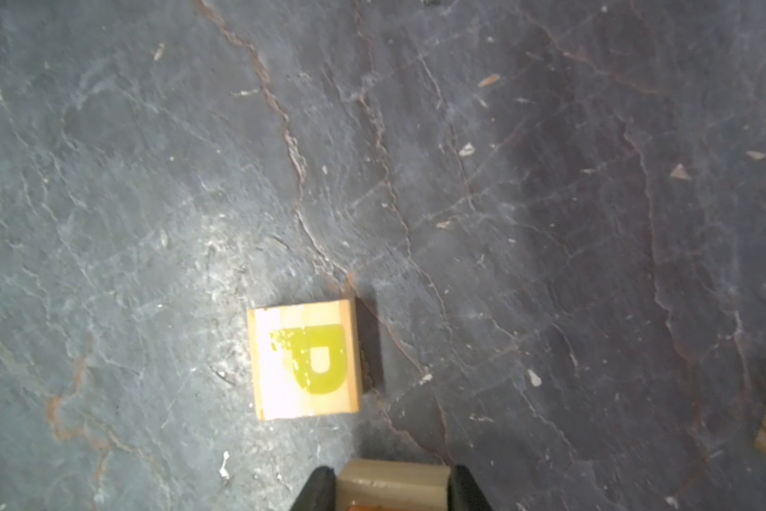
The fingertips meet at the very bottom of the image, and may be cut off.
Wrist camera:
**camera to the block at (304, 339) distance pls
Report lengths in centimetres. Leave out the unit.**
10.0

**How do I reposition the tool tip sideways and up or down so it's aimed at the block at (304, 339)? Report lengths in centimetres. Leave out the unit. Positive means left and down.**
2.6, -3.2

